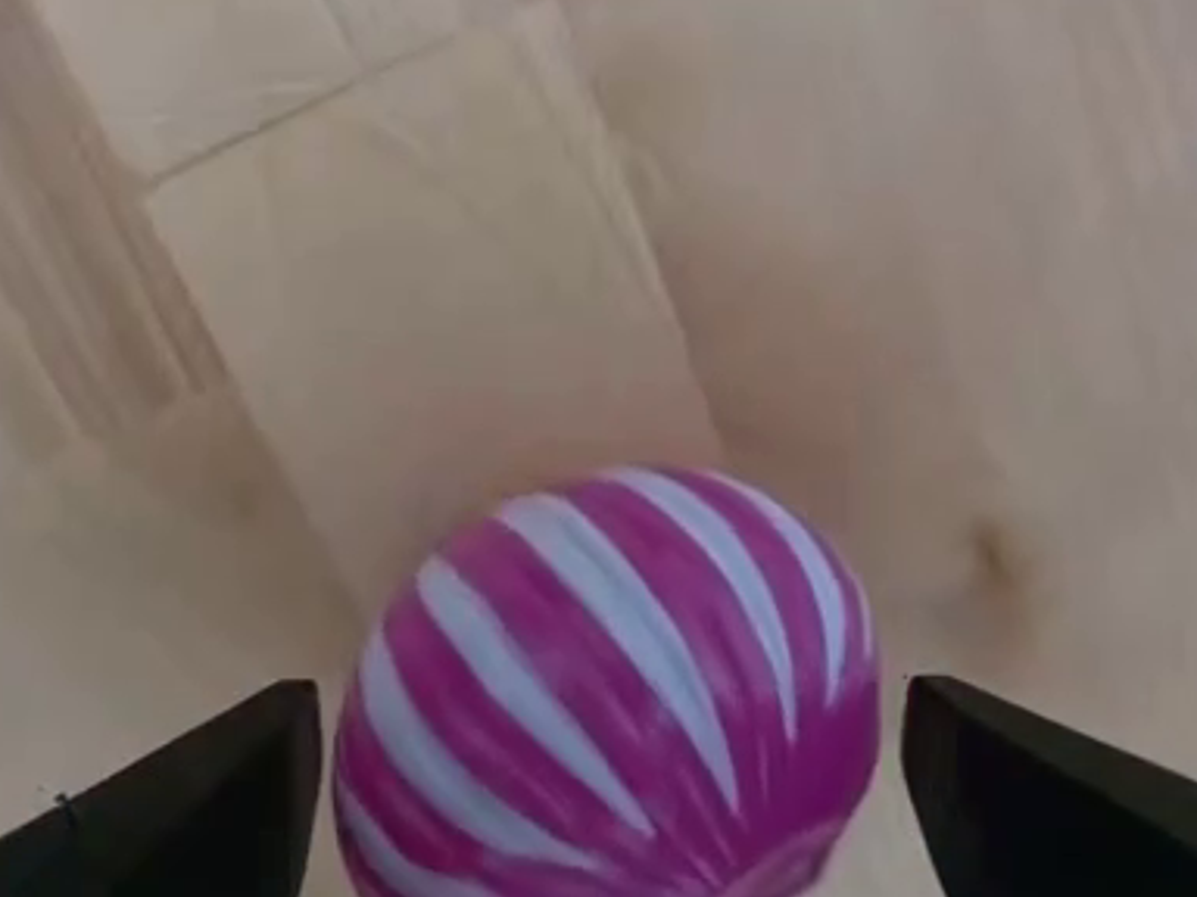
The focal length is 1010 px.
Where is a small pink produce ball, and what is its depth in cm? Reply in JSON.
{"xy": [609, 739], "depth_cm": 8.5}
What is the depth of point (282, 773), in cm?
9.2
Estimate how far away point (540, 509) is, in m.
0.096
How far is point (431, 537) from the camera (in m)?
0.119
